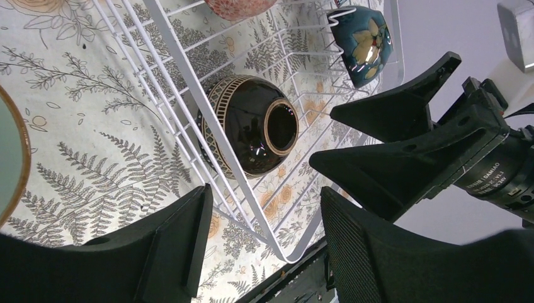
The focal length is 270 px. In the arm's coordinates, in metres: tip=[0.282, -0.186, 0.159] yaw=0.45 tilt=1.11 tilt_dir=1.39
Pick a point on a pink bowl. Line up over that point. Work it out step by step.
Pink bowl: pixel (236, 12)
Going straight down, the gripper lands at: (139, 168)
Error right in the picture ≈ 0.075 m
Error up in the picture ≈ 0.149 m
Picture right, in the arm's axes = (cos(yaw), sin(yaw)) = (cos(0.45), sin(0.45)) = (0.900, 0.435)
Picture up, in the arm's axes = (-sin(yaw), cos(yaw)) = (-0.435, 0.900)
Move = error right · picture right + error up · picture up = 0.075 · (0.900, 0.435) + 0.149 · (-0.435, 0.900) = (0.003, 0.167) m
Goal = tip + move = (0.282, -0.186) + (0.003, 0.167) = (0.285, -0.019) m
Length of the move = √(0.003² + 0.167²) = 0.167 m
Lined up before the move (within 0.02 m)? 0.167 ≥ 0.02, so no
